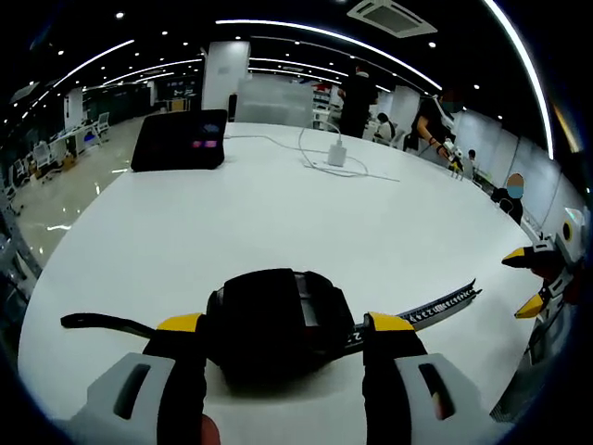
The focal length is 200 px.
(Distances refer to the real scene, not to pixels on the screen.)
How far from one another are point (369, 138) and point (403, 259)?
327.9 cm

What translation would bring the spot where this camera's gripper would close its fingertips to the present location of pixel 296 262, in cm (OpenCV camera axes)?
(0.2, -1.6, 10.1)

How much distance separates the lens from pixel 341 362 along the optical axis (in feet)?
0.427

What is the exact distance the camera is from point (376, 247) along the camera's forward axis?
0.256 m

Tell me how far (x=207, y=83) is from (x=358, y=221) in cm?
537.4

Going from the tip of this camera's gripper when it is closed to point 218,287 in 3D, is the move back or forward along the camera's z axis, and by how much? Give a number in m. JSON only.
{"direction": "forward", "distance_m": 0.058}

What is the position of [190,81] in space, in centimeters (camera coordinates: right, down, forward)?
(-262.2, -374.8, 357.7)

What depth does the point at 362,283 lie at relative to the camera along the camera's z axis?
20.4 cm

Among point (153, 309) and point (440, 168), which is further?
point (440, 168)

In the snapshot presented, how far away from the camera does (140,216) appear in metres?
0.232

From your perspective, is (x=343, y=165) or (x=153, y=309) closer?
(x=153, y=309)

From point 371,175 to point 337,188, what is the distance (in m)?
0.187

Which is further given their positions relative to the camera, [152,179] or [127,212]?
[152,179]

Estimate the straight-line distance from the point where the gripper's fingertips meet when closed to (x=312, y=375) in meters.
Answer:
0.063

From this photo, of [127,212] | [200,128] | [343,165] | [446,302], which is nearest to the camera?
[446,302]

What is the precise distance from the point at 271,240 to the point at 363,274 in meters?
0.120

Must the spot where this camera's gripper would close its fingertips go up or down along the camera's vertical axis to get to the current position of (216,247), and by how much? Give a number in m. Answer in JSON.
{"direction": "up", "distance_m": 0.032}

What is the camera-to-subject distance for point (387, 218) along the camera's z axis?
0.329m

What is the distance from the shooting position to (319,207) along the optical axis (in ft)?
1.044

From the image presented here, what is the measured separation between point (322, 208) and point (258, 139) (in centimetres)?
44.6

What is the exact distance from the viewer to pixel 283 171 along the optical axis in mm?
416

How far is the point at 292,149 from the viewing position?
0.574 m

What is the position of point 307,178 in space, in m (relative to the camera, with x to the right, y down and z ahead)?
(0.035, -0.098, 0.407)

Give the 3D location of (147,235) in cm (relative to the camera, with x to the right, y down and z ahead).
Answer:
(-18.9, 1.4, 20.8)

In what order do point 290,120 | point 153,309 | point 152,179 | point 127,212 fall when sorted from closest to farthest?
point 153,309 → point 127,212 → point 152,179 → point 290,120

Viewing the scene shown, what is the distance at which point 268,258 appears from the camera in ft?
0.707

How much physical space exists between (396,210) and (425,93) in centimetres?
633.4
